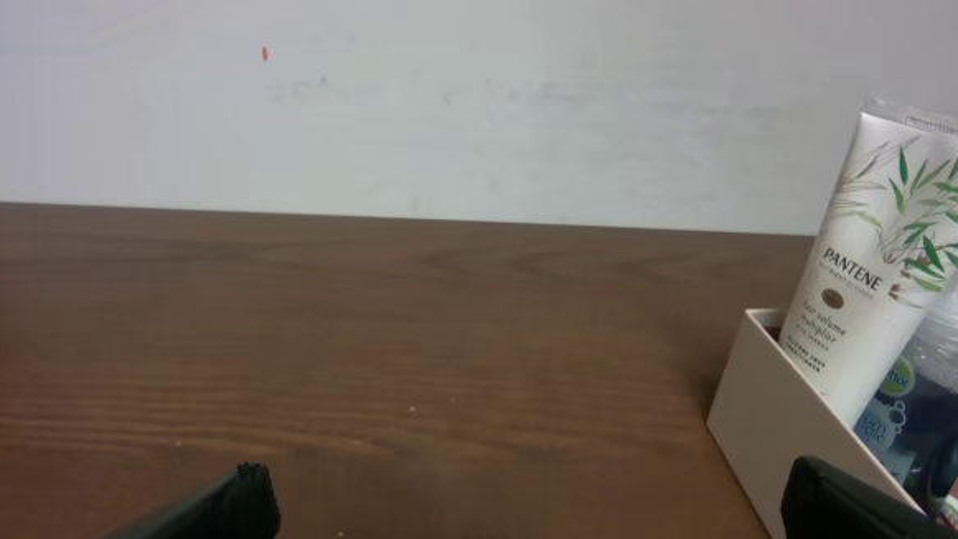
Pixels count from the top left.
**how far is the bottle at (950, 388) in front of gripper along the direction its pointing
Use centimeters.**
14.3 cm

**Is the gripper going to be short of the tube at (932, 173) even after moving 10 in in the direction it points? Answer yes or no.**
no

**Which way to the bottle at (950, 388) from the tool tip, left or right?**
right

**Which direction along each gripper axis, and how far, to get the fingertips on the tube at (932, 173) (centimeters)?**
right by 17.3 cm, up by 2.1 cm, forward by 15.1 cm

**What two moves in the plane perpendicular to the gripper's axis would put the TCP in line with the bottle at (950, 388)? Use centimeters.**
right by 21.2 cm, down by 8.1 cm

